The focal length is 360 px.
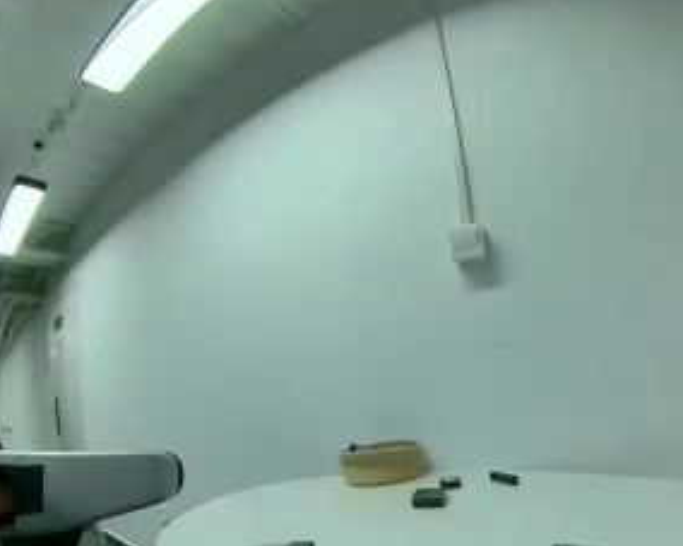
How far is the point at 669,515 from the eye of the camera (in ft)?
1.089

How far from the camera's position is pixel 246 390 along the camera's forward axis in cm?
136.4

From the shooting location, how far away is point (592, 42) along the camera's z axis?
0.846 metres

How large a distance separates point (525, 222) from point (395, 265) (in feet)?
1.258

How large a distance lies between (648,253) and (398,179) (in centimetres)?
72.7

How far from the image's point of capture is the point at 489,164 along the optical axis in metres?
0.953

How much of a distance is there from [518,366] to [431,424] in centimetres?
28.6

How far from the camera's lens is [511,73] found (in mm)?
976

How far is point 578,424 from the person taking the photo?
66.8cm

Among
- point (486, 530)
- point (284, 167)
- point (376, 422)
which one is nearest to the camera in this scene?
point (486, 530)

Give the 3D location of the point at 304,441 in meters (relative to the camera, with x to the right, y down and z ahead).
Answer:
(-0.142, 0.557, 1.149)

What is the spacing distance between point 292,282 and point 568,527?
110.8 cm

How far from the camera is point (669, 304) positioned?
1.995 ft

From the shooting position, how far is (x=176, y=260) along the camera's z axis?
1.855m

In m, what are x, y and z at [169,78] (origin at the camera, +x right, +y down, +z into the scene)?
(-0.918, -1.040, 1.880)

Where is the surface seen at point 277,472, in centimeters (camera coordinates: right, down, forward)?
(-25.7, 70.6, 120.1)

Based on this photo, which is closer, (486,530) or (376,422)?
(486,530)

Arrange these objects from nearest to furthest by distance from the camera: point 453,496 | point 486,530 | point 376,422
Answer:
point 486,530
point 453,496
point 376,422

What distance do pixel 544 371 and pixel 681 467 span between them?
1.319ft

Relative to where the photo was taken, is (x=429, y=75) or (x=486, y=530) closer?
(x=486, y=530)

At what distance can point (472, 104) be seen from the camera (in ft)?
3.368

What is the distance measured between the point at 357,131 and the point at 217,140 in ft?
2.864

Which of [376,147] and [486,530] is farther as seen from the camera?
[376,147]
